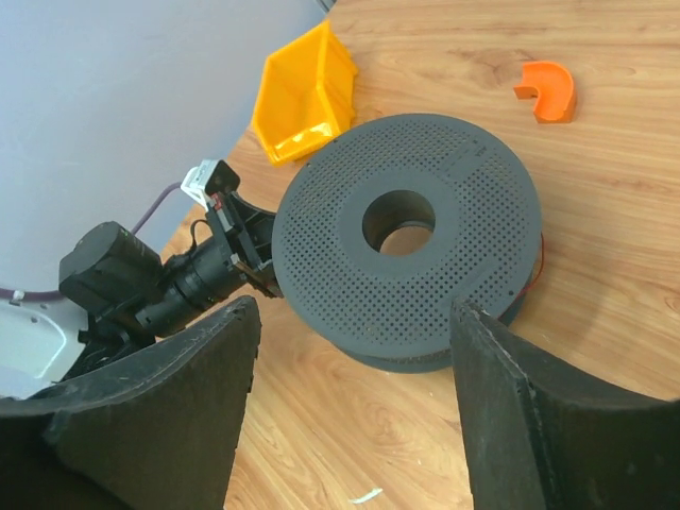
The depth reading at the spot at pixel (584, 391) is 2.7 inches.
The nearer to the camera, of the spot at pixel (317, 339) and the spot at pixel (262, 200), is the spot at pixel (317, 339).
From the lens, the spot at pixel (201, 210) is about 30.2 inches away.
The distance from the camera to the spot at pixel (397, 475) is 14.4 inches.
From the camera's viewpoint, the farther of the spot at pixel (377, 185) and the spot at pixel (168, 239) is the spot at pixel (168, 239).
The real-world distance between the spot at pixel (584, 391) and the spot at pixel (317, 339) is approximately 16.7 inches.
